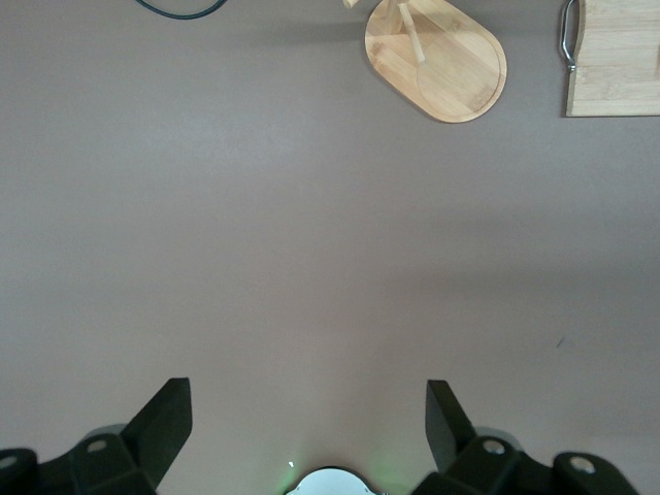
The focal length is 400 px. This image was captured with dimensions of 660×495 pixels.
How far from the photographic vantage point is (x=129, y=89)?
24.30 inches

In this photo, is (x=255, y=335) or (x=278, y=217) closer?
(x=278, y=217)

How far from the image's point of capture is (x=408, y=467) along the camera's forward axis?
719mm

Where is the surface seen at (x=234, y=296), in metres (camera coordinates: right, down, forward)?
(-0.166, 0.075, 0.674)

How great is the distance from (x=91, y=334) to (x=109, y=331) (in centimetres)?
3.6

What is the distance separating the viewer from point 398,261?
2.118 ft

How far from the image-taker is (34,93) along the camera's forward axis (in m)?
0.626

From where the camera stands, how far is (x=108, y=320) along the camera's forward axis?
0.696 metres

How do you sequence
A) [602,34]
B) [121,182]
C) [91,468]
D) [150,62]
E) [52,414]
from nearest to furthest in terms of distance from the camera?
1. [91,468]
2. [602,34]
3. [150,62]
4. [121,182]
5. [52,414]

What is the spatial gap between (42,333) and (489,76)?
2.808 ft

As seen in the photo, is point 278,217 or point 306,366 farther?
point 306,366

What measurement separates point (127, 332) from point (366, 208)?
46.9 cm

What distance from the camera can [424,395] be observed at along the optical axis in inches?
27.12

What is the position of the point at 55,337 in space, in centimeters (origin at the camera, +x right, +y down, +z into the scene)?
(-49.8, 15.4, 70.9)

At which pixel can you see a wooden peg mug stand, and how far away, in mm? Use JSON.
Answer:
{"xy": [455, 71], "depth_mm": 576}

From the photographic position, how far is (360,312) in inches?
26.23

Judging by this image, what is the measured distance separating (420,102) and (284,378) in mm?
504

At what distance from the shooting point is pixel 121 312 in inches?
27.24
